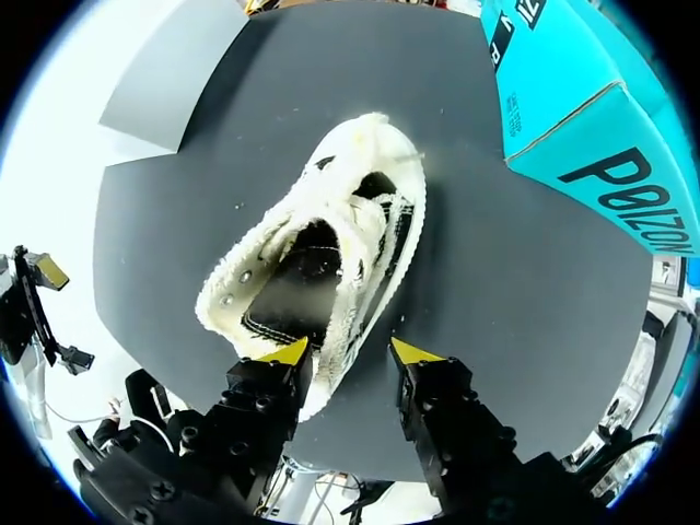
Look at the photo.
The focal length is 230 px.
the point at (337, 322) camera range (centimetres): 11
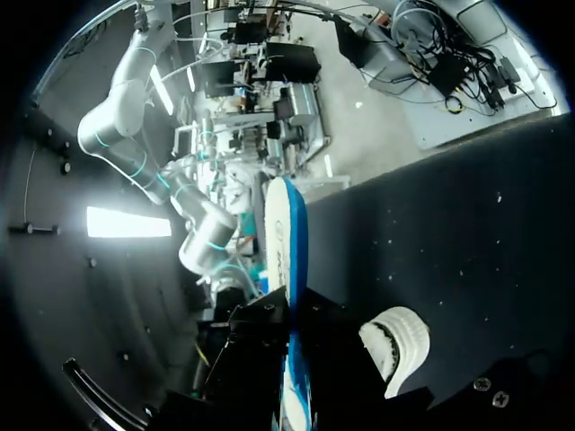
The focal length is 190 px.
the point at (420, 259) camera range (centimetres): 14
